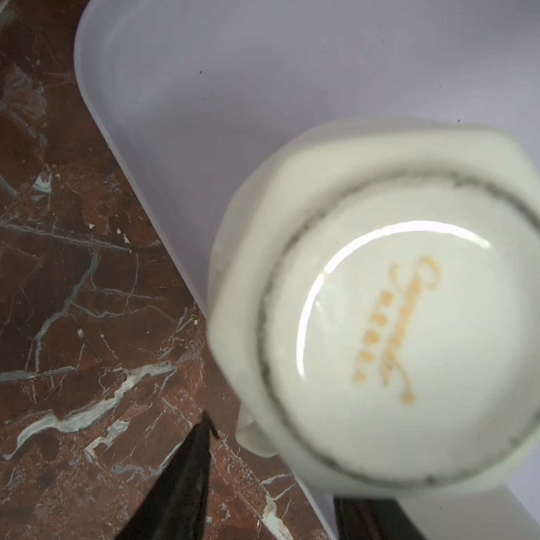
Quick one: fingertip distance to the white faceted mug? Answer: About 6.8 centimetres
